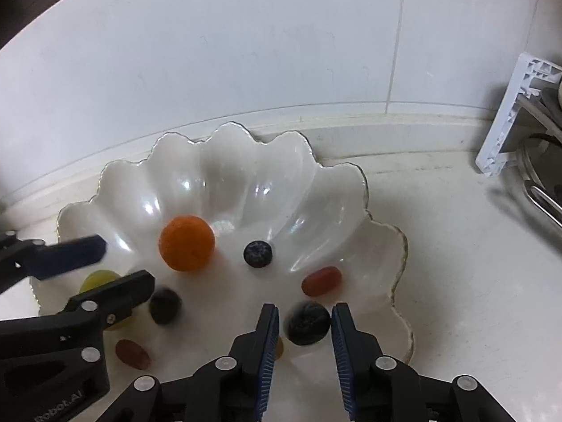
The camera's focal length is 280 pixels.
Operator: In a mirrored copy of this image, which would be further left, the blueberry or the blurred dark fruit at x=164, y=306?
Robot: the blueberry
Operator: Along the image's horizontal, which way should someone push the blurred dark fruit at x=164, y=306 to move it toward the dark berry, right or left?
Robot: right
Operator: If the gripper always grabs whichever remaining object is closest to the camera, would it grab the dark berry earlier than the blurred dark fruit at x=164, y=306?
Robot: yes
